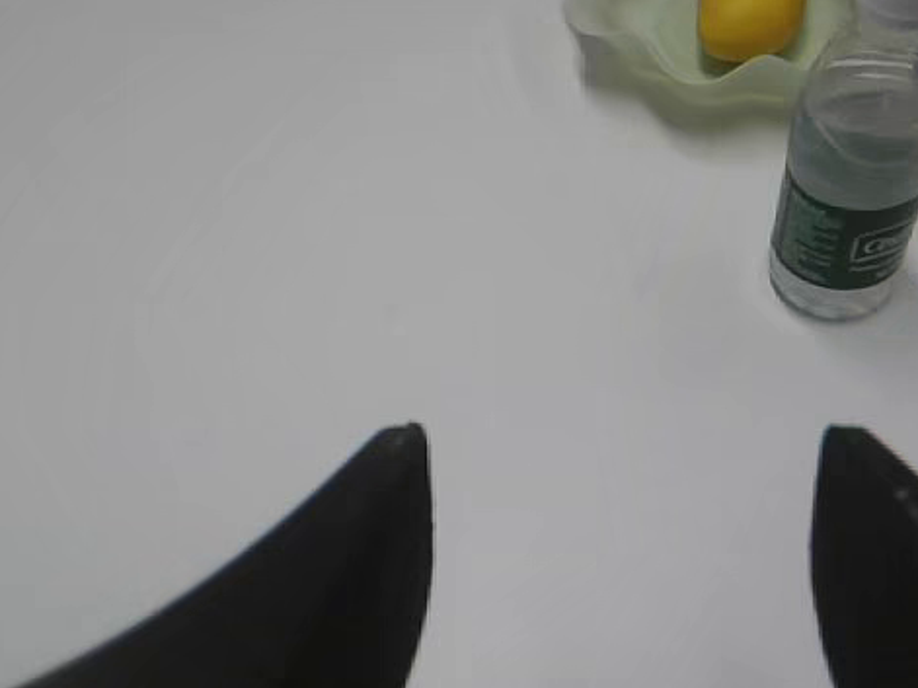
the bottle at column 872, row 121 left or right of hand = right
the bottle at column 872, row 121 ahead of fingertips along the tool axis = 24.2 centimeters
